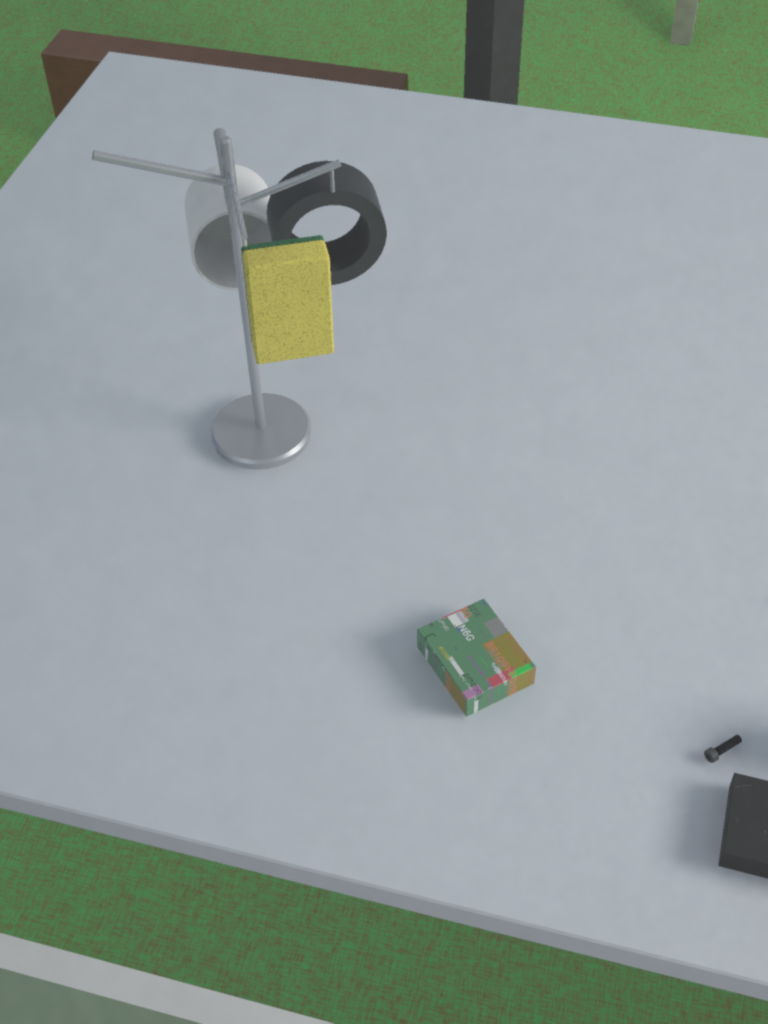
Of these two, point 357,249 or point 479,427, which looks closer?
point 357,249

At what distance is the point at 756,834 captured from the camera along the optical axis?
105.3 centimetres

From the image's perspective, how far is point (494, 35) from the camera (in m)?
2.54

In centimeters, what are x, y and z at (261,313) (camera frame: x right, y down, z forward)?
(-10.2, -16.5, 108.8)

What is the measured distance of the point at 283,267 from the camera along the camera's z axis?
1.06 m

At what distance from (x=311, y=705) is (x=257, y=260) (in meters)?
0.39

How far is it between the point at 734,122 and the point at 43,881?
2.59 metres

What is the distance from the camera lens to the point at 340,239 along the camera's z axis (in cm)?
128.1

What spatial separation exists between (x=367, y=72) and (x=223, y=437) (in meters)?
1.99

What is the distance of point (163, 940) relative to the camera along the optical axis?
6.590 ft

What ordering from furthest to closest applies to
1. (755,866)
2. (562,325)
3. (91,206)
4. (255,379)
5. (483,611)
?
(91,206)
(562,325)
(255,379)
(483,611)
(755,866)

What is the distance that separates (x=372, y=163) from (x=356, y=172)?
522mm

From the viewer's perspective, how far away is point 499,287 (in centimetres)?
155.1

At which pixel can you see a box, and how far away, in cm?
[475,657], 116.6 cm

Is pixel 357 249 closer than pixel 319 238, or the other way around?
pixel 319 238

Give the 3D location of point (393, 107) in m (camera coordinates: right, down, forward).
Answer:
(0.013, -0.559, 1.813)

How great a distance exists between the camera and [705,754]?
1.12 metres

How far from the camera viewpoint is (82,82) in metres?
3.23
